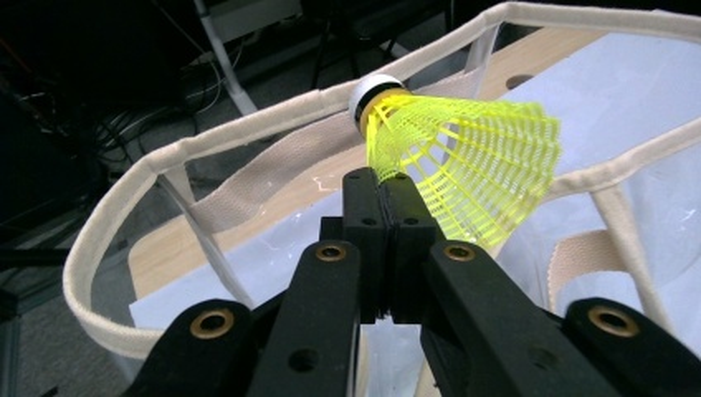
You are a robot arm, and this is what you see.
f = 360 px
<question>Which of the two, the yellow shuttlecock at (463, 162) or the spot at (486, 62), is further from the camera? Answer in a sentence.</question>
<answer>I'd go with the spot at (486, 62).</answer>
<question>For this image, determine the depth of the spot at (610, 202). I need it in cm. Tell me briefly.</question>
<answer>Maybe 14.7 cm.</answer>
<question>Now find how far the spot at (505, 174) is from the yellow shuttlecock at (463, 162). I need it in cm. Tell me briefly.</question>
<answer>Looks like 2.1 cm.</answer>
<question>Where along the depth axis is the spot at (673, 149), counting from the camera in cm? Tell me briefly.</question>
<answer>About 14.4 cm from the camera.</answer>
